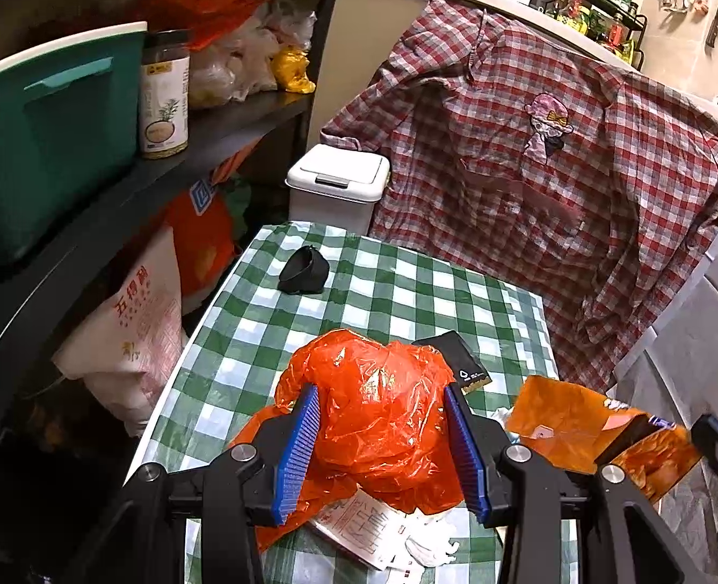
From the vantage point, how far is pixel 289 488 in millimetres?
67

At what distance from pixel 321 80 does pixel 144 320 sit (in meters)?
0.648

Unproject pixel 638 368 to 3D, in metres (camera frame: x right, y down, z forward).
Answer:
(0.538, 0.142, 0.456)

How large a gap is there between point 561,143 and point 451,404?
0.681 metres

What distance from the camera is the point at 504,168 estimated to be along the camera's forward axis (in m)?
0.659

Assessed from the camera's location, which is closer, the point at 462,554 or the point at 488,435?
the point at 488,435

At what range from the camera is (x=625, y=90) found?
0.379 meters

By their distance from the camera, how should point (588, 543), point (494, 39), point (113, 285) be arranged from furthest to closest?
point (494, 39) > point (113, 285) > point (588, 543)

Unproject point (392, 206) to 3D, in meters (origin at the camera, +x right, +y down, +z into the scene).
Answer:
(0.083, -0.216, 0.809)

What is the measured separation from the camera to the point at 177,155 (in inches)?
12.65

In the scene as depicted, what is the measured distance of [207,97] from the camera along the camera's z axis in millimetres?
429

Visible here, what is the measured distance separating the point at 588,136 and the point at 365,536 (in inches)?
28.79

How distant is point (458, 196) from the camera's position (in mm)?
772

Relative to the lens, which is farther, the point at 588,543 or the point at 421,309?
the point at 421,309

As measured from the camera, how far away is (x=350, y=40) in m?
0.599

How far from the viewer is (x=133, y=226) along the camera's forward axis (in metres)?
0.263

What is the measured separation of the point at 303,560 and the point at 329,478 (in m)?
0.164

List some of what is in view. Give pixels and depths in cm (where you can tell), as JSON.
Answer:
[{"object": "shelving", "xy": [17, 333]}, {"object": "orange snack packet", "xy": [571, 425]}, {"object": "orange plastic bag", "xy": [377, 414], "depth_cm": 10.1}]
